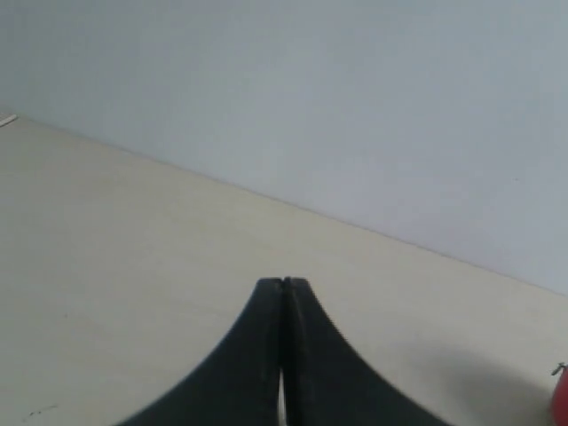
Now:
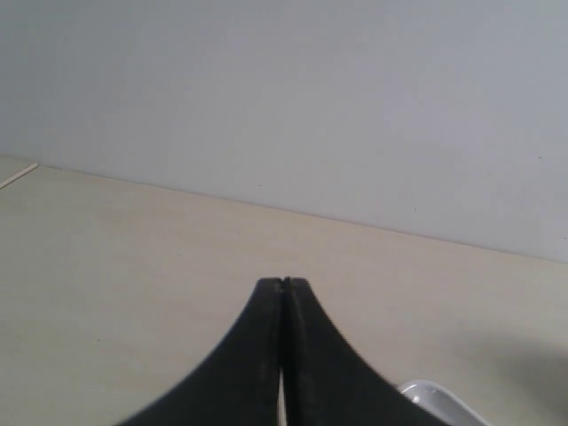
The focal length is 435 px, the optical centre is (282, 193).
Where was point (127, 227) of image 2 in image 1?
[104, 196]
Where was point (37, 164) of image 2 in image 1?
[18, 115]
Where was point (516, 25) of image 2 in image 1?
[518, 49]
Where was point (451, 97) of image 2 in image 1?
[442, 110]
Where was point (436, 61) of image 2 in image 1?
[434, 73]
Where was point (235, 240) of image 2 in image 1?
[211, 223]
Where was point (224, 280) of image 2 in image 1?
[195, 264]
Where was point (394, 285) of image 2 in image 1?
[359, 286]
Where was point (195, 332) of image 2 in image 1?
[161, 316]
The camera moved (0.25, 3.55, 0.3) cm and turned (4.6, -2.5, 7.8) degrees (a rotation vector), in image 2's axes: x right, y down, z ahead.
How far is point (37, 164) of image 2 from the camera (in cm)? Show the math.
Match in image 1: (18, 115)
Lens distortion: small
Corrected for the turn = (18, 115) rotated by (-4.6, 2.5, -7.8) degrees = (40, 186)
Shift in y = 186 - 164 = 22 px
Pixels from centre = 186 - 193 = -7 px
Depth = (focal length * move down - pixels from centre * move ahead) / shift = (435 * 3.55 - (-7) * 0.3) / 22 = (1544.25 - (-2.1)) / 22 = 1546.35 / 22 = 70.3 cm
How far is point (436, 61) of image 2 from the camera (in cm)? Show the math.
Match in image 1: (434, 73)
Lens distortion: small
Corrected for the turn = (434, 73) rotated by (-4.6, 2.5, -7.8) degrees = (437, 88)
Shift in y = 88 - 61 = 27 px
Pixels from centre = 88 - 193 = -105 px
Depth = (focal length * move down - pixels from centre * move ahead) / shift = (435 * 3.55 - (-105) * 0.3) / 27 = (1544.25 - (-31.5)) / 27 = 1575.75 / 27 = 58.4 cm
